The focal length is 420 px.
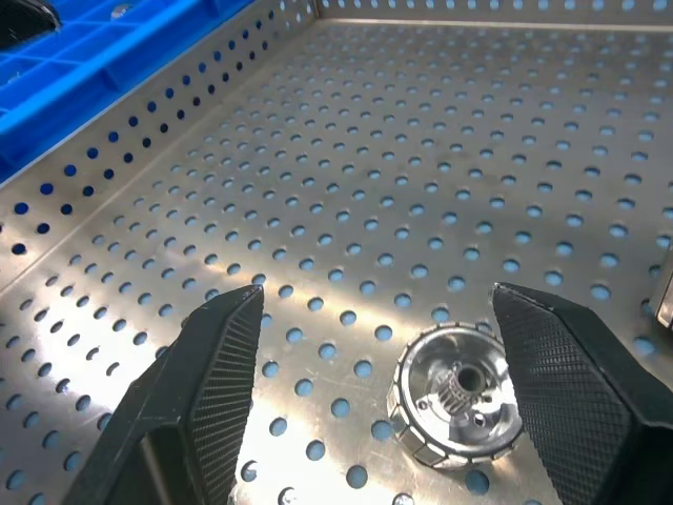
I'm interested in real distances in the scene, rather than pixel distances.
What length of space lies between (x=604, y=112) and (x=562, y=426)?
21.5 cm

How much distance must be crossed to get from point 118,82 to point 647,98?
311 mm

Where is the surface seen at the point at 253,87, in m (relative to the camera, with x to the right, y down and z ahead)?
(-0.061, -0.131, 0.327)

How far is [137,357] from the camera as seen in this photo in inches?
7.34

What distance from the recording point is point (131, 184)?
0.276 m

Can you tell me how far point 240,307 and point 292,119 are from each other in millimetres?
230

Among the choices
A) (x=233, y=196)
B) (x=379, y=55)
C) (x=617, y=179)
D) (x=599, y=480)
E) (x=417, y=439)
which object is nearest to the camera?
(x=599, y=480)

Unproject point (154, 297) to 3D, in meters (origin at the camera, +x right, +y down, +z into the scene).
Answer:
(-0.089, 0.021, 0.207)

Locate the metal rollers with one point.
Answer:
[455,409]

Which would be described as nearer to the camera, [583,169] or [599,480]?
[599,480]

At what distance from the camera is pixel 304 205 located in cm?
22.9

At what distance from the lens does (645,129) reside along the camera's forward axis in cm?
20.9

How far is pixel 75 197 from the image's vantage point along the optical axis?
0.827ft

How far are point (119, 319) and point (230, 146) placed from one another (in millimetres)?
135

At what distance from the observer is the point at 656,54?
0.247 meters

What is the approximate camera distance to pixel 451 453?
0.102 meters

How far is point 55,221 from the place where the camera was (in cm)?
24.6

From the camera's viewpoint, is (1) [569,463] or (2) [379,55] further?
(2) [379,55]
